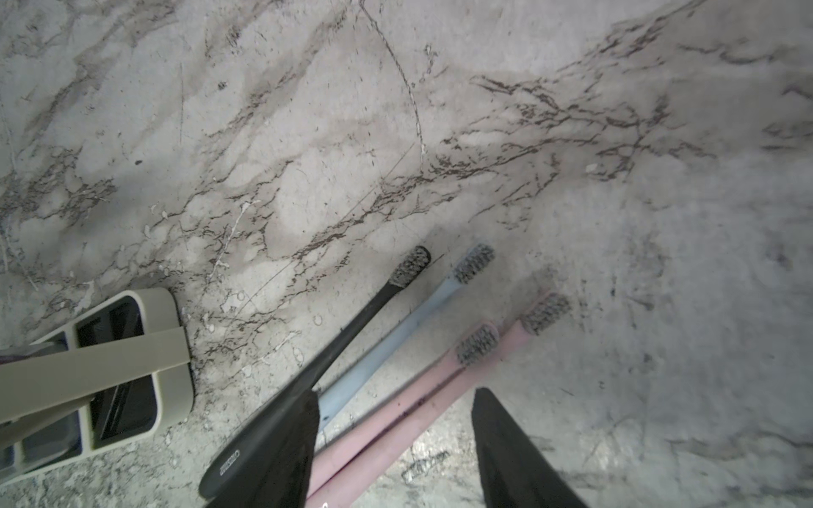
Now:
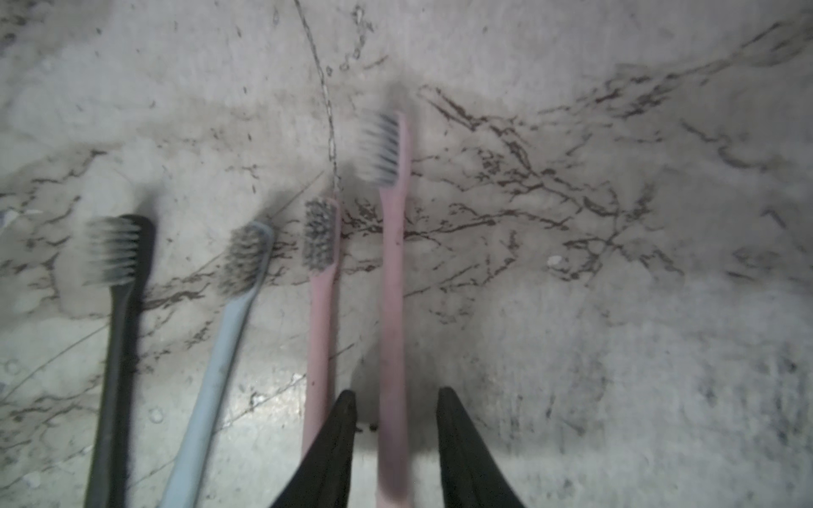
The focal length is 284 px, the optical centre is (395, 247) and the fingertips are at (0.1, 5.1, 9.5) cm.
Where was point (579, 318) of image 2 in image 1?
[624, 208]
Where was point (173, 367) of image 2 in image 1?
[328, 285]
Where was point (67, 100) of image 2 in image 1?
[274, 138]
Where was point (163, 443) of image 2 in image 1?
[322, 341]
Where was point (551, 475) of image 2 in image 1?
[628, 350]
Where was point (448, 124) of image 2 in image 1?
[493, 95]
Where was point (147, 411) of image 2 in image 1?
[312, 318]
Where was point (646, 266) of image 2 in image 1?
[676, 157]
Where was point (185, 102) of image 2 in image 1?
[333, 123]
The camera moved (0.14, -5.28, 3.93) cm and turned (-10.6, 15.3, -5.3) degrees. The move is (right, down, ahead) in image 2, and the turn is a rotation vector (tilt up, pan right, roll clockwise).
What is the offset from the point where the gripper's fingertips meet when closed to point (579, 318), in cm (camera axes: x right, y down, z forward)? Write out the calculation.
Same point in image 1: (624, 208)
Lens distortion: small
Corrected for the turn = (624, 208) rotated by (10.6, -15.3, 5.3) degrees = (528, 179)
Shift in y = 179 - 318 = -139 px
Pixels from centre = 179 - 247 = -68 px
Depth = (focal length * move down - pixels from centre * move ahead) / shift = (284 * (-5.28) - (-68) * 3.93) / (-139) = (-1499.52 - (-267.24)) / (-139) = -1232.28 / (-139) = 8.9 cm
Right of the camera = (x - centre x) * depth / focal length = (579 - 395) * 8.9 / 284 = 5.8 cm
Down from the camera = (y - centre y) * depth / focal length = (318 - 247) * 8.9 / 284 = 2.2 cm
Offset = (right, down, depth) - fingertips = (5.8, 2.2, 8.9) - (0.1, 5.1, 9.5) = (5.7, -2.9, -0.6) cm
Would closing now pinch that exact spot? no
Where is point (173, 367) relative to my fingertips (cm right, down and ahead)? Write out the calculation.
Same point in image 1: (328, 285)
Lens distortion: small
Corrected for the turn = (328, 285) rotated by (10.6, -15.3, 5.3) degrees = (240, 222)
Shift in y = 222 - 367 = -145 px
Pixels from centre = 222 - 247 = -25 px
Depth = (focal length * move down - pixels from centre * move ahead) / shift = (284 * (-5.28) - (-25) * 3.93) / (-145) = (-1499.52 - (-98.25)) / (-145) = -1401.27 / (-145) = 9.7 cm
Right of the camera ~ -7.6 cm
Down from the camera ~ 3.8 cm
Offset = (right, down, depth) - fingertips = (-7.6, 3.8, 9.7) - (0.1, 5.1, 9.5) = (-7.7, -1.3, 0.2) cm
Would closing now pinch that exact spot? no
